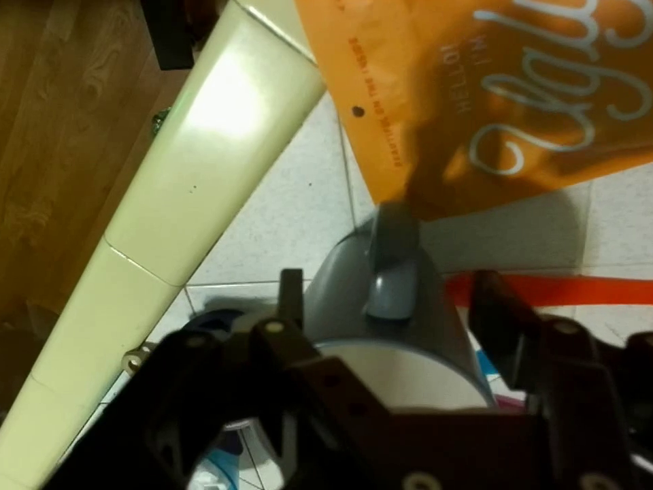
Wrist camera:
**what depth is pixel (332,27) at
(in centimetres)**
18.9 cm

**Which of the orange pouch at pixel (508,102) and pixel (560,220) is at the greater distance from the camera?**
pixel (560,220)

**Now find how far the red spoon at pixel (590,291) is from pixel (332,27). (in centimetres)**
18.5 cm

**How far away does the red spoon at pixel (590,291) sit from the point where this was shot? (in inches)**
10.4 in

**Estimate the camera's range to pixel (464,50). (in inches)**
7.4 in

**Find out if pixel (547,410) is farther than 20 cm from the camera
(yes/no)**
no

